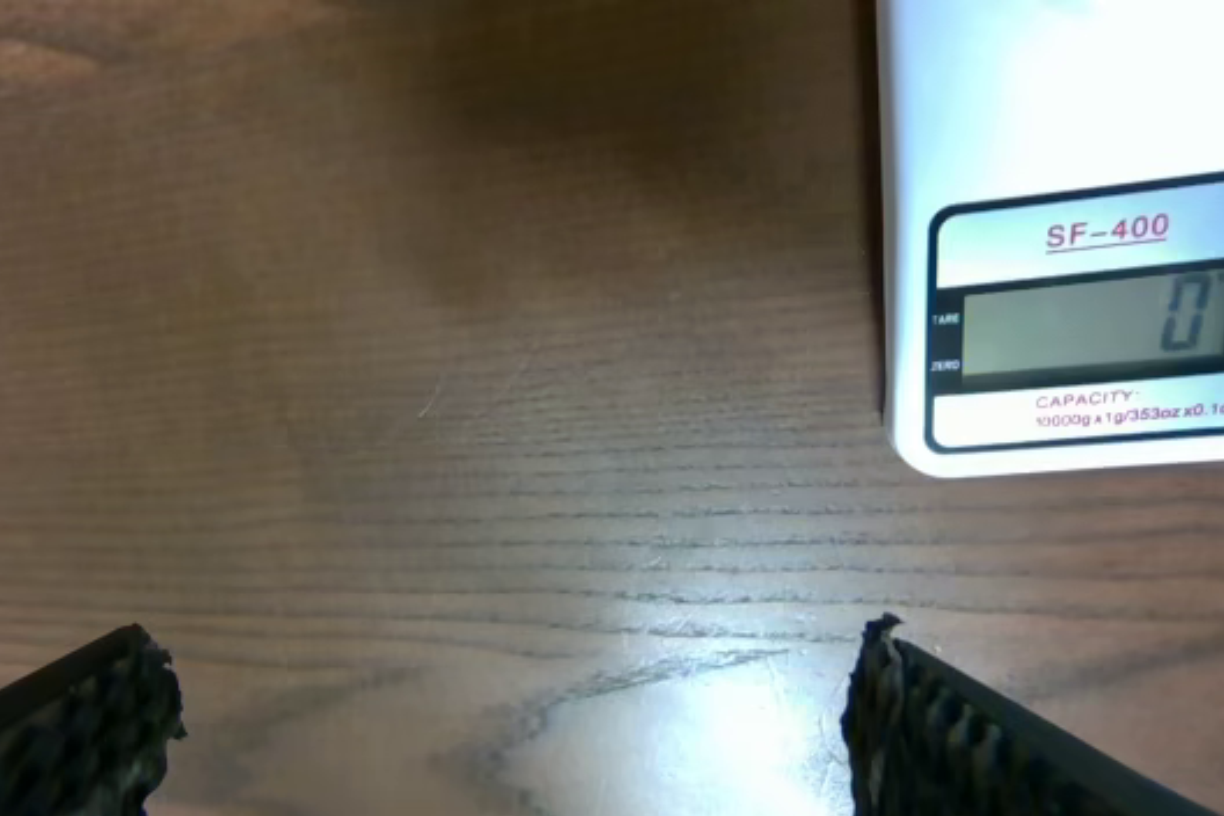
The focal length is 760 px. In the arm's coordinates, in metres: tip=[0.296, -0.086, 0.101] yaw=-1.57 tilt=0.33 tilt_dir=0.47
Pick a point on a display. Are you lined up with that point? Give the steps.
Display: at (1155, 316)
Where the gripper would land: (575, 478)
Offset right in the image ≈ 0.122 m
Offset up in the image ≈ 0.045 m
Image right, in the arm's axes = (cos(yaw), sin(yaw)) = (cos(-1.57), sin(-1.57)) = (0.001, -1.000)
Image up, in the arm's axes = (-sin(yaw), cos(yaw)) = (1.000, 0.001)
Move = offset right × image right + offset up × image up = 0.122 × (0.001, -1.000) + 0.045 × (1.000, 0.001) = (0.045, -0.122) m
Target = tip + move = (0.296, -0.086) + (0.045, -0.122) = (0.341, -0.208) m
Length of the move = √(0.045² + (-0.122)²) = 0.130 m
Lined up (within 0.02 m)? 0.130 ≥ 0.02, so no
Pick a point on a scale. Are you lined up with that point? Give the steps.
Scale: at (1069, 105)
Where the gripper would land: (575, 478)
Offset right in the image ≈ 0.098 m
Offset up in the image ≈ 0.086 m
Image right, in the arm's axes = (cos(yaw), sin(yaw)) = (cos(-1.57), sin(-1.57)) = (0.001, -1.000)
Image up, in the arm's axes = (-sin(yaw), cos(yaw)) = (1.000, 0.001)
Move = offset right × image right + offset up × image up = 0.098 × (0.001, -1.000) + 0.086 × (1.000, 0.001) = (0.086, -0.098) m
Target = tip + move = (0.296, -0.086) + (0.086, -0.098) = (0.382, -0.184) m
Length of the move = √(0.086² + (-0.098)²) = 0.130 m
Lined up (within 0.02 m)? 0.130 ≥ 0.02, so no
